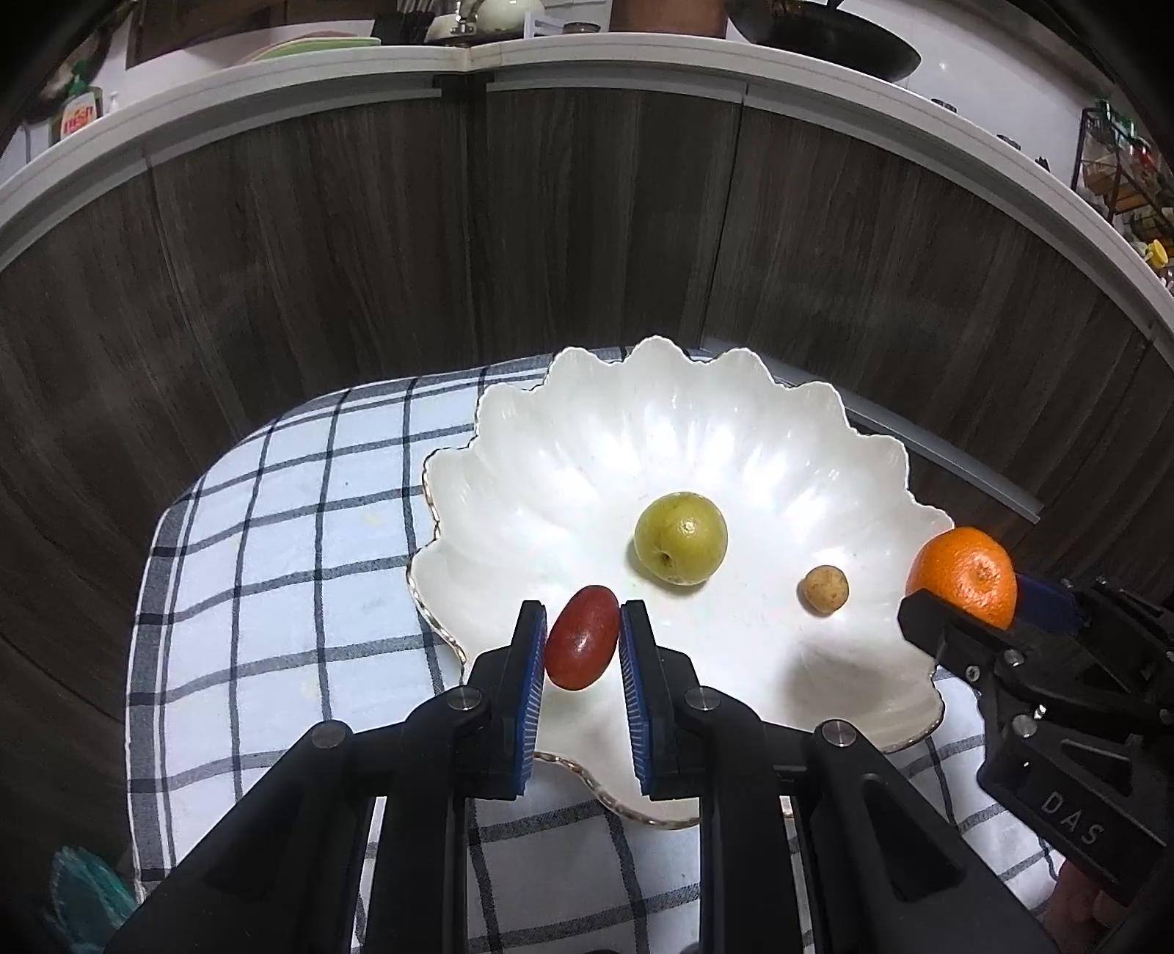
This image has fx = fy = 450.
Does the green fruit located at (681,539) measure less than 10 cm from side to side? yes
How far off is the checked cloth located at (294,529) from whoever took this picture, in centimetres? About 25.0 cm.
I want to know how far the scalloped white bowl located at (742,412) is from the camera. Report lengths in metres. Close to 0.293 m.
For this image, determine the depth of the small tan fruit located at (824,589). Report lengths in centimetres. 21.6 cm or so.
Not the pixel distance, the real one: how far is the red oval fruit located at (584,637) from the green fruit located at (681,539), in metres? Best guess: 0.117 m.
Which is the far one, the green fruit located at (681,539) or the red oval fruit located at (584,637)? That would be the green fruit.
